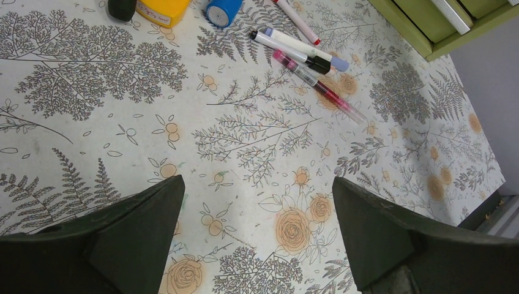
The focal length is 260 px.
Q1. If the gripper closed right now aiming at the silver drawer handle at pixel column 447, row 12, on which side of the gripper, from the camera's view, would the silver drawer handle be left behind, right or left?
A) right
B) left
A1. A

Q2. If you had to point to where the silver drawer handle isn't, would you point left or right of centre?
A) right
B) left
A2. B

